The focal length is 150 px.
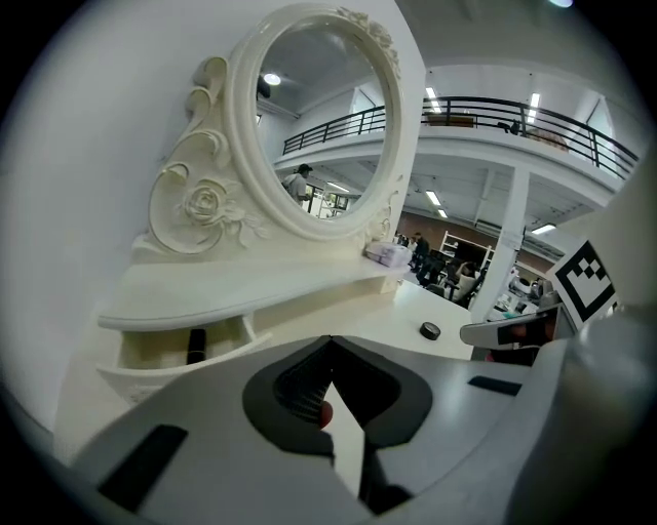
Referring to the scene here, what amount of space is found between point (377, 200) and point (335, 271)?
0.28m

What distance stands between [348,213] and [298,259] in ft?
0.67

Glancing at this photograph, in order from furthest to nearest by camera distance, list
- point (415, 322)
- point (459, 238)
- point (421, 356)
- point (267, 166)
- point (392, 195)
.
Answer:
point (459, 238)
point (392, 195)
point (415, 322)
point (267, 166)
point (421, 356)

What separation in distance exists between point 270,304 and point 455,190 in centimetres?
511.8

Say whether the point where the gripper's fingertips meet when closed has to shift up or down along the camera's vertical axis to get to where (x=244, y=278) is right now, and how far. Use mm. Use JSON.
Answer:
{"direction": "up", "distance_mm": 29}

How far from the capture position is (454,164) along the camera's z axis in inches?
79.28

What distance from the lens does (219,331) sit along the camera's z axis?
0.573 ft

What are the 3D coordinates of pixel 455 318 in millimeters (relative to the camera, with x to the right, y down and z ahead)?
(413, 188, 416)

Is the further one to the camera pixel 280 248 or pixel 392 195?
pixel 392 195

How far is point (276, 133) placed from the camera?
4.43 metres

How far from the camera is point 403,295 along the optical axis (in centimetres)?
50.3

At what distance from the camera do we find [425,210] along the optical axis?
15.546 ft

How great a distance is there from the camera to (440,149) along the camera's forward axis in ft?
5.92

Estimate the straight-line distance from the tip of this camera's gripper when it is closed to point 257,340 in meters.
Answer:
0.09

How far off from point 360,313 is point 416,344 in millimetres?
140

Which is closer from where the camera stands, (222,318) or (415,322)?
(222,318)

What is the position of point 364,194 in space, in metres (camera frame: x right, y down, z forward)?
(0.113, -0.222, 0.480)

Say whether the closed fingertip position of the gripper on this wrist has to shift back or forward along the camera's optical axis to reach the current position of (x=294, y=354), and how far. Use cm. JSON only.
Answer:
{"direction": "back", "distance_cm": 2.9}

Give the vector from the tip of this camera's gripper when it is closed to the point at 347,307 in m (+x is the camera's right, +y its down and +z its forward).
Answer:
(0.033, 0.058, 0.258)

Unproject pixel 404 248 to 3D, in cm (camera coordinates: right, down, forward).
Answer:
(25.3, -4.4, 49.8)

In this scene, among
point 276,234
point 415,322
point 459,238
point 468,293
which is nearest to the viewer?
point 276,234

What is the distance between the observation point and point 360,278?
1.111 ft

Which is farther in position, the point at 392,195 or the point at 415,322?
the point at 392,195

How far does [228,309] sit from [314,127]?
603.1cm

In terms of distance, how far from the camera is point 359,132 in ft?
11.23

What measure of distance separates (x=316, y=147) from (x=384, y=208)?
4.91m

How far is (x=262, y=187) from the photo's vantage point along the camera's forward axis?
0.22 metres
